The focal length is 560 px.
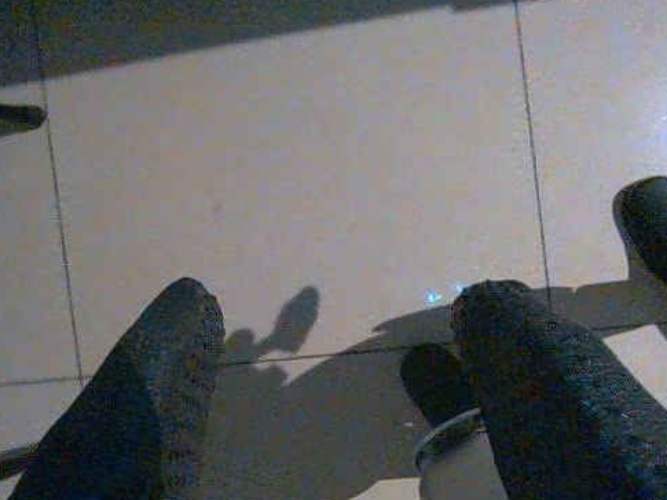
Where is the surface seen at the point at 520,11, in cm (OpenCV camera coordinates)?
(20.0, -25.7, 62.1)

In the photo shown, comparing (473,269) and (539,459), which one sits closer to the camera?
(539,459)

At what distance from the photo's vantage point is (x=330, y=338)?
64.5cm

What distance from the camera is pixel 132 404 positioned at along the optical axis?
0.066 m

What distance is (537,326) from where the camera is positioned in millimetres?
81

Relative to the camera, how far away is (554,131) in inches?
24.38

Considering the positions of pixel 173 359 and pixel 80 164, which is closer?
pixel 173 359

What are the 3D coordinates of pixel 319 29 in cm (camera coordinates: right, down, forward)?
(-1.7, -25.0, 63.9)

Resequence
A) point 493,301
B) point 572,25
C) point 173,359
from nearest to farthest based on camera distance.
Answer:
point 173,359, point 493,301, point 572,25

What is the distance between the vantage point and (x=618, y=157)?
2.011ft

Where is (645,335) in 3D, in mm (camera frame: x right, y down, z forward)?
(330, 92, 611)

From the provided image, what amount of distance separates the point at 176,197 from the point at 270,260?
0.450 ft

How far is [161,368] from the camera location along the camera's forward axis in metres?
0.071

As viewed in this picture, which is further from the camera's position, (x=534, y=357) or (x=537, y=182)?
(x=537, y=182)

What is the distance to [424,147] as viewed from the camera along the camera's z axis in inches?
24.88

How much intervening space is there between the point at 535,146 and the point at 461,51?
132 mm

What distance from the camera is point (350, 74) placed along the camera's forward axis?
638 mm

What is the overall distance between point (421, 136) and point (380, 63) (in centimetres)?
9.4

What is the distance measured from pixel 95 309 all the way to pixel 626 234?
616 mm

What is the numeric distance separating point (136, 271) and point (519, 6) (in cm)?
52.9

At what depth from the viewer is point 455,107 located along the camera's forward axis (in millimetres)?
629

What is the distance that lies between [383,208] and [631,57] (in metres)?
0.303

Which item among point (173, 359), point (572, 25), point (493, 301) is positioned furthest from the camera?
point (572, 25)
